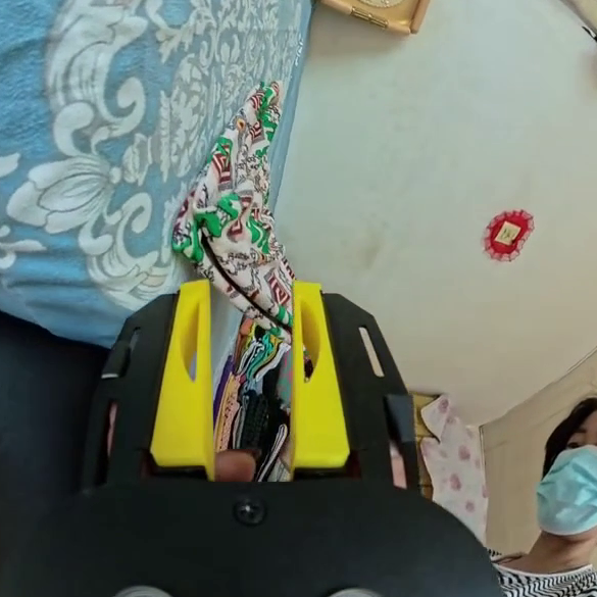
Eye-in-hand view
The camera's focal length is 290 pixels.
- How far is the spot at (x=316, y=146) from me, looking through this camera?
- 119.1 centimetres
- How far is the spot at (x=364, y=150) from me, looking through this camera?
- 118.5 centimetres
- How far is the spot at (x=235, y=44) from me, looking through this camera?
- 21.7 centimetres
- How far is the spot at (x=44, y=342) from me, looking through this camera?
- 15.1 centimetres
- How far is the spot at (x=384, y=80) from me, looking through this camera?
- 94.9 centimetres
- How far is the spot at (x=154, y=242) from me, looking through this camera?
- 16.1 centimetres
